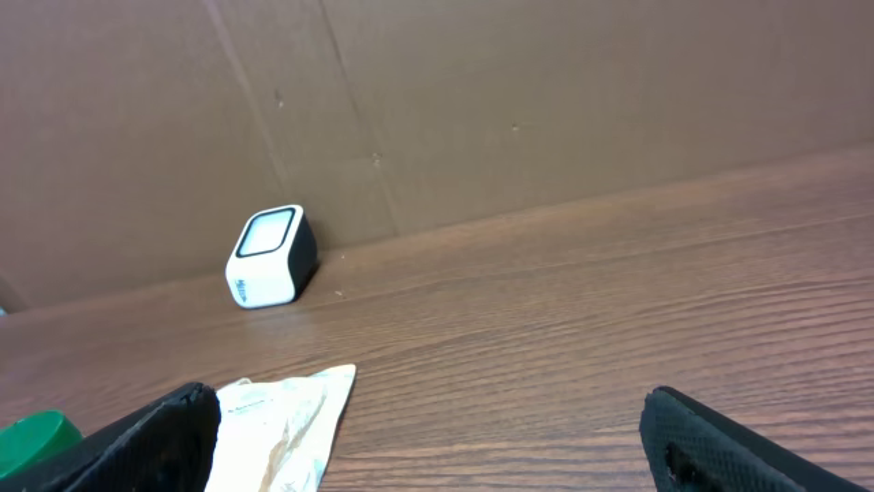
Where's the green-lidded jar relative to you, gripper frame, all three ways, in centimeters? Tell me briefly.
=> The green-lidded jar is 26.2 cm left, 16.6 cm down and 14.2 cm forward.
